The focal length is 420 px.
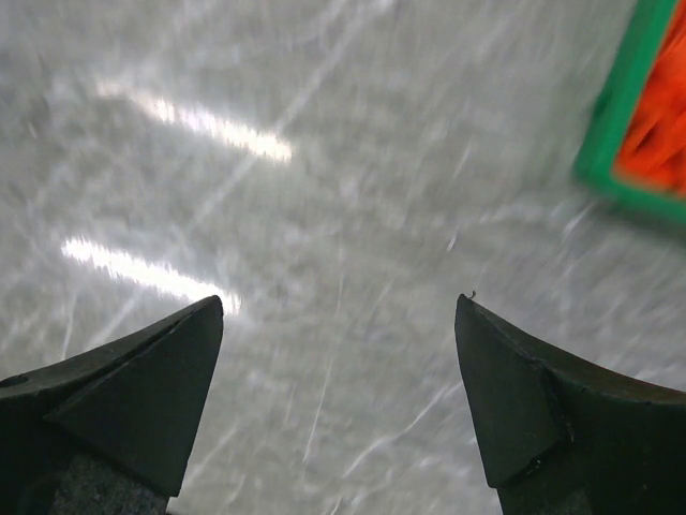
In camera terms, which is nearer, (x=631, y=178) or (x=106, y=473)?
(x=106, y=473)

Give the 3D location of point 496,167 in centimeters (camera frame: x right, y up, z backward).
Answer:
(10.8, 6.5, -31.3)

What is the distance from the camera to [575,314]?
0.320 metres

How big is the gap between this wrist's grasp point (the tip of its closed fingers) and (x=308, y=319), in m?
0.180

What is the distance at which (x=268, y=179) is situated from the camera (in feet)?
1.042

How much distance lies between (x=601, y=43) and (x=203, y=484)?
1.494 ft

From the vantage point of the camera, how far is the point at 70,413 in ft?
0.231

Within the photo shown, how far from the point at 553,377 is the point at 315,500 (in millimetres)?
315

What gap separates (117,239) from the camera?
0.323 m

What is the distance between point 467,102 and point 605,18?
0.379 feet

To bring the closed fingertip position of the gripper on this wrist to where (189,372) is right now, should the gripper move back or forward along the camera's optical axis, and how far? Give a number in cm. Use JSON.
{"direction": "back", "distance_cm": 2.9}

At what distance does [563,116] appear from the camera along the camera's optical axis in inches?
12.18

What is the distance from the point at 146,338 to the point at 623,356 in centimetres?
34.4

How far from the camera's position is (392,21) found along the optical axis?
0.307 meters

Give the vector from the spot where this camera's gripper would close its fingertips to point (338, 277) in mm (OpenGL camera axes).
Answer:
(-5, 2, -172)

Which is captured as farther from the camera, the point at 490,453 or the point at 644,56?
the point at 644,56

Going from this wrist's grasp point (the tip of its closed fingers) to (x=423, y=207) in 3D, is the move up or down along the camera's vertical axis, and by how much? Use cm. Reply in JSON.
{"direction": "up", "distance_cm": 5.4}

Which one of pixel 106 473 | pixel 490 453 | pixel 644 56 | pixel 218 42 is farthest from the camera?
pixel 218 42

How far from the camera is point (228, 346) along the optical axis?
1.073 ft

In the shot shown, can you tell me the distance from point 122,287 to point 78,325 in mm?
48

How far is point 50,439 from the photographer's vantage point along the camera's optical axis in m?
0.066

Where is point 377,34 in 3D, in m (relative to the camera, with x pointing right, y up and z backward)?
(0.019, 0.162, -0.308)

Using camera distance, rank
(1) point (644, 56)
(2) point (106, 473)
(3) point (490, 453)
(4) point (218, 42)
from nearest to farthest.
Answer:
(2) point (106, 473) < (3) point (490, 453) < (1) point (644, 56) < (4) point (218, 42)

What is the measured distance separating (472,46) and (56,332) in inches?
15.24

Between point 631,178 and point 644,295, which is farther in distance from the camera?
point 644,295

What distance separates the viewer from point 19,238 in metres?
0.325

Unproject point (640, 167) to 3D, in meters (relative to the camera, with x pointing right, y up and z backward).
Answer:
(0.183, 0.055, -0.264)
